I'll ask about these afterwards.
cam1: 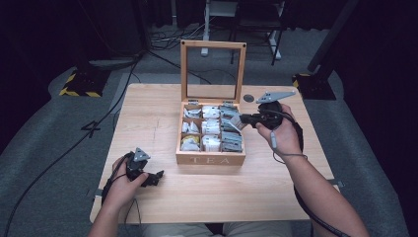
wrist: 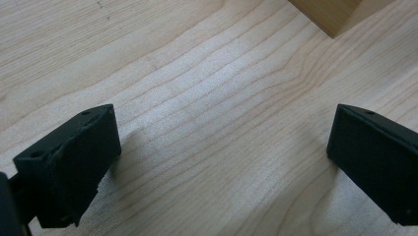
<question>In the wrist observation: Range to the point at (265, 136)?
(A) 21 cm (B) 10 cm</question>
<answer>B</answer>
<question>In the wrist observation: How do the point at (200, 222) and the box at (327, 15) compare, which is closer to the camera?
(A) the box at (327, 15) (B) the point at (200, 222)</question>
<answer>B</answer>
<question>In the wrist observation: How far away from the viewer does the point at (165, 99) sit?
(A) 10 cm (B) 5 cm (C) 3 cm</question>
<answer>A</answer>
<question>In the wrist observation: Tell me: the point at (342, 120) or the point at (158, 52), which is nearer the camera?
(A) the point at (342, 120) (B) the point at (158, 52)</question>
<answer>A</answer>
